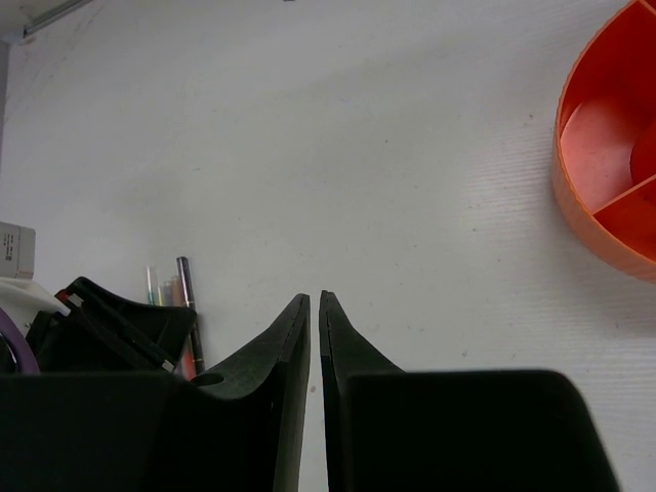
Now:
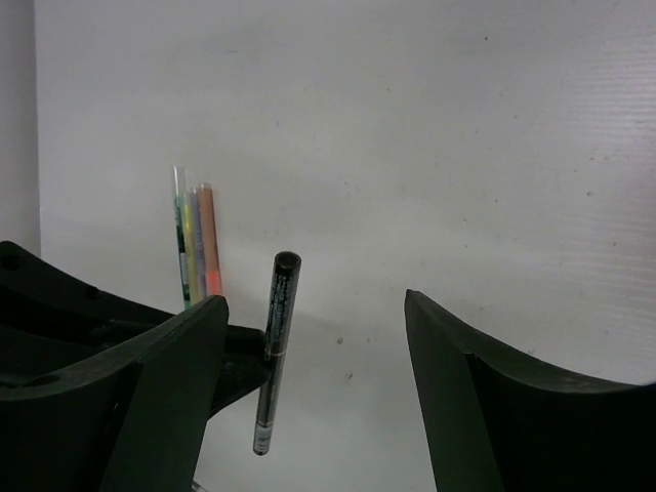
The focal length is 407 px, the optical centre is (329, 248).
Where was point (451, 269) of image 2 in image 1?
[393, 303]
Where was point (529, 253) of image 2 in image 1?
[446, 278]
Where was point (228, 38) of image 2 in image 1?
[193, 160]
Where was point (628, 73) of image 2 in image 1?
[477, 152]
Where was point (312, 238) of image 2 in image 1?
[278, 303]
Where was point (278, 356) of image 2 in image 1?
moved
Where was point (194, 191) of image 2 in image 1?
[167, 284]
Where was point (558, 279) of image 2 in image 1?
[469, 292]
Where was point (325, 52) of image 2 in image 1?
[274, 162]
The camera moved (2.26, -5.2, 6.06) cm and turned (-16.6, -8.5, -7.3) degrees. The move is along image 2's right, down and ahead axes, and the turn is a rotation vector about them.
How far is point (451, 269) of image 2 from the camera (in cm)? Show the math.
Same point in image 1: (393, 303)
Lens distortion: small
With the camera's turn undone = (393, 303) rotated by (16.6, 8.5, 7.3) degrees = (457, 196)
Shift in y = 196 - 269 = -73 px
Pixels from centre = 196 - 248 = -52 px
Depth = (focal length · move down - pixels from centre · move ahead) / shift = (407 · (-5.2) - (-52) · 6.06) / (-73) = (-2116.4 - (-315.12)) / (-73) = -1801.28 / (-73) = 24.7 cm
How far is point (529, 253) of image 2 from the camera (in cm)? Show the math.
Same point in image 1: (446, 278)
Lens distortion: small
With the camera's turn undone = (446, 278) rotated by (16.6, 8.5, 7.3) degrees = (520, 177)
Shift in y = 177 - 253 = -76 px
Pixels from centre = 177 - 248 = -71 px
Depth = (focal length · move down - pixels from centre · move ahead) / shift = (407 · (-5.2) - (-71) · 6.06) / (-76) = (-2116.4 - (-430.26)) / (-76) = -1686.14 / (-76) = 22.2 cm
